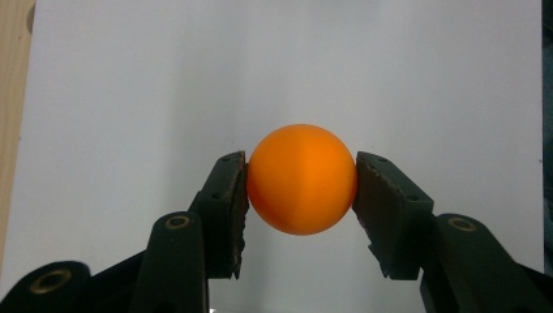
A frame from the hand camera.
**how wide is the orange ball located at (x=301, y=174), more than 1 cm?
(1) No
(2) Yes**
2

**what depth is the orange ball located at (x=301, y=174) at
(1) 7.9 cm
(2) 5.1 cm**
1

